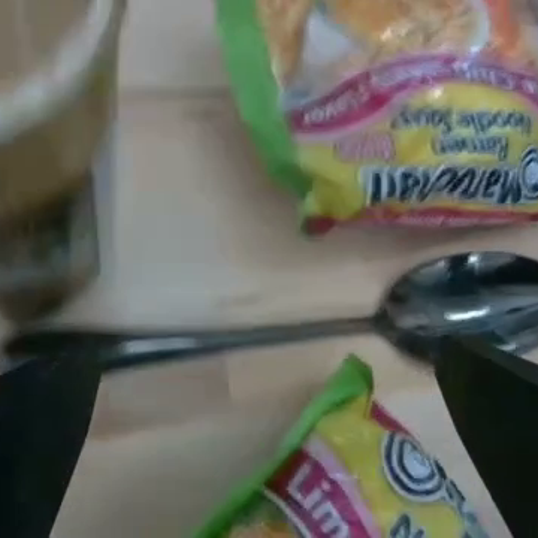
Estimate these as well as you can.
### By how much, and which way, is the dark spoon at [348, 326] off to the side of the gripper in cm?
Right: 3.5 centimeters

### By how much should the gripper move forward to bring its tips level with the dark spoon at [348, 326] in cm?
7.2 centimeters

